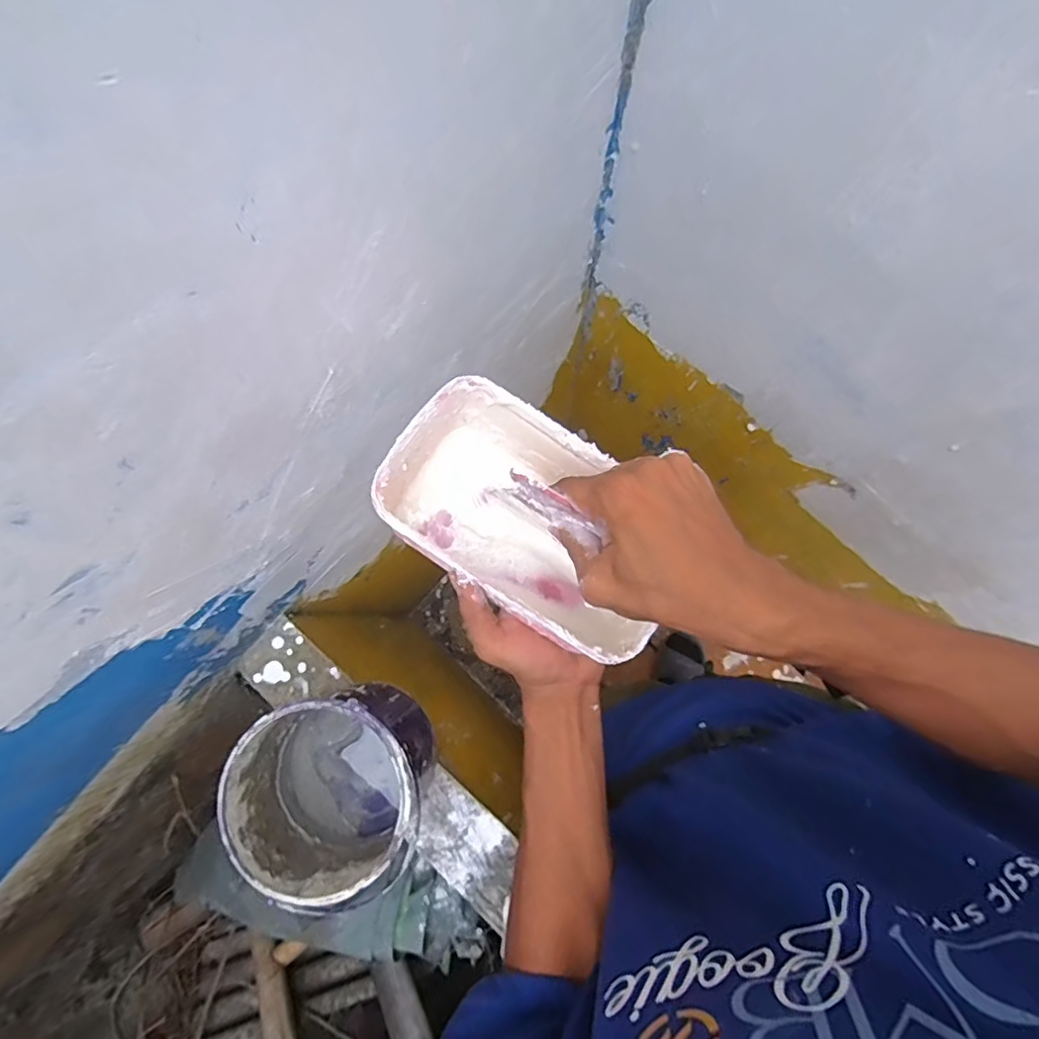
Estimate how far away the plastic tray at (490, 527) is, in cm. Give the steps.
Opposite edges: (385, 456), (657, 630)
Physical span ≈ 21.1 cm
Apparent span = √((657 − 385)² + (630 − 456)²) = 323 px
Focal length ≈ 570 px
Distance from the camera = focal length × physical span / apparent span = 570 × 21.1 / 323 = 37.2 cm
